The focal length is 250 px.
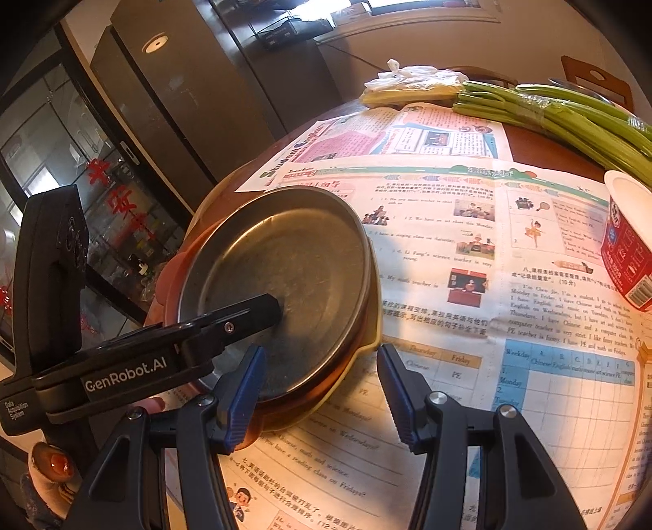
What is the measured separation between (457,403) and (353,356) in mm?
56

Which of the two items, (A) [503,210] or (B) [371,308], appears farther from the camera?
(A) [503,210]

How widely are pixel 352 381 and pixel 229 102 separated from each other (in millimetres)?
926

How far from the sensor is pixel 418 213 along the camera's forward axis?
0.608ft

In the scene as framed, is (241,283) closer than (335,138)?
Yes

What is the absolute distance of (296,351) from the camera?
13.3 centimetres

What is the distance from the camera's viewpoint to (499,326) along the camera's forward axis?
4.37 inches

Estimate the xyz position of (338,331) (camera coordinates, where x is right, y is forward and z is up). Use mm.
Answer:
(8, 126, -24)

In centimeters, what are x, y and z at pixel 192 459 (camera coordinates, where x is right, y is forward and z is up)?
(-3.4, 4.7, -4.6)

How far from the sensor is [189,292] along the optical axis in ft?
0.57

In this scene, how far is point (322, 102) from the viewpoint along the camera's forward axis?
926 millimetres

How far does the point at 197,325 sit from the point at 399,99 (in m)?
0.47

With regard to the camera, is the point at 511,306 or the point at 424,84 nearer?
the point at 511,306

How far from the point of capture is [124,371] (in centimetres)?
6.1

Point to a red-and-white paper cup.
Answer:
(628, 245)

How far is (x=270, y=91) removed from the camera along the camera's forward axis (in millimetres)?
672

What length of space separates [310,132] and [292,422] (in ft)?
1.59

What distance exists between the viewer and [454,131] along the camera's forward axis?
25.4 centimetres

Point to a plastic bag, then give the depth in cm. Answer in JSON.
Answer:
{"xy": [412, 84], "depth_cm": 31.8}
